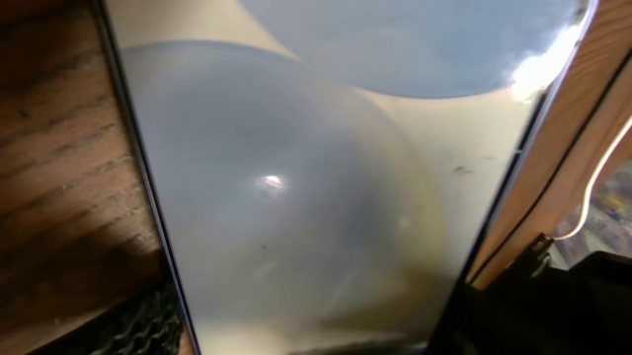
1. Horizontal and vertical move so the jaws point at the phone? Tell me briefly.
It needs 0.006 m right and 0.052 m up.
